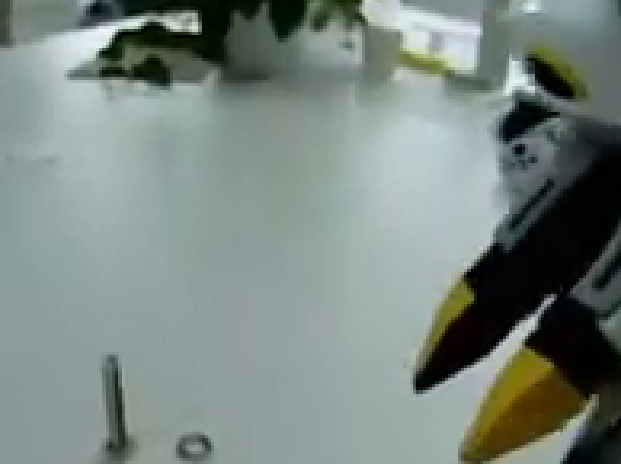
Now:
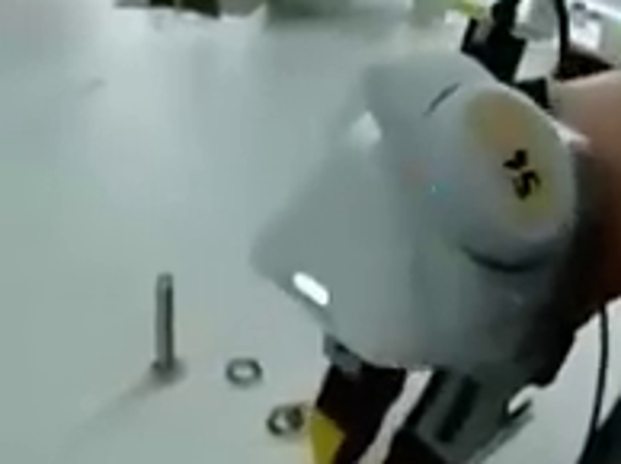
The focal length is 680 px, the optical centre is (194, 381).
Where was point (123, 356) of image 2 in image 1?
[76, 438]
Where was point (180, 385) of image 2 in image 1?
[133, 463]
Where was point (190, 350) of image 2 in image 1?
[141, 428]
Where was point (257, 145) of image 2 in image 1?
[207, 216]
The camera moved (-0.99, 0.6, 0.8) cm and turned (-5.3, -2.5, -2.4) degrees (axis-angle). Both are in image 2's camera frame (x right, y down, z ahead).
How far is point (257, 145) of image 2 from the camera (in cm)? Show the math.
Same point in image 1: (207, 216)
Lens distortion: too large to triangulate
Estimated depth ≈ 55.9 cm
